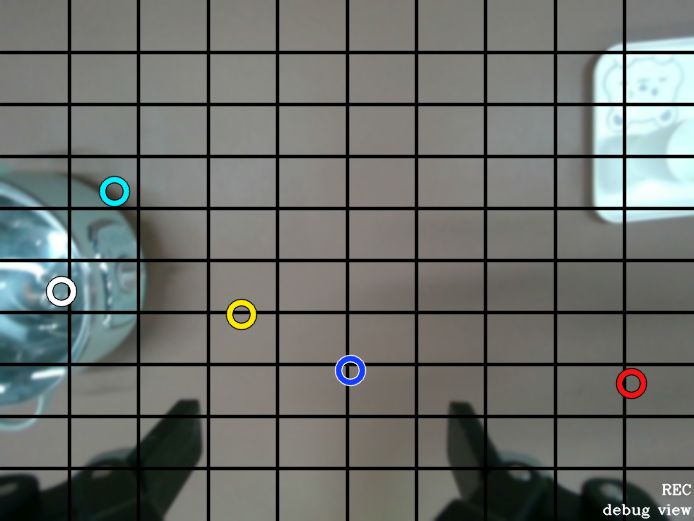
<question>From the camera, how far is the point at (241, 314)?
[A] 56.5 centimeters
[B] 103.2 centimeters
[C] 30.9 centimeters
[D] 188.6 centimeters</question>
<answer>A</answer>
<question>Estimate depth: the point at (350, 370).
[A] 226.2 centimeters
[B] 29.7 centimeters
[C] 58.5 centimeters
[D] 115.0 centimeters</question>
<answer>C</answer>
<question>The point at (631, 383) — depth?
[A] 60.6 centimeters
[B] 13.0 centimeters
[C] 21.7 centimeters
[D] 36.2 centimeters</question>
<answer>A</answer>
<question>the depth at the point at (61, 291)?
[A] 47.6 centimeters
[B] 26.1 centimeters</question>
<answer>A</answer>
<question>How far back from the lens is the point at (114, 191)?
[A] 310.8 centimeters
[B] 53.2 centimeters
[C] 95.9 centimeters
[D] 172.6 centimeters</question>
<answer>B</answer>
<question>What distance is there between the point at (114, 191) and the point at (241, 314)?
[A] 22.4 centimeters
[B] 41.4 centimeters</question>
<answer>A</answer>
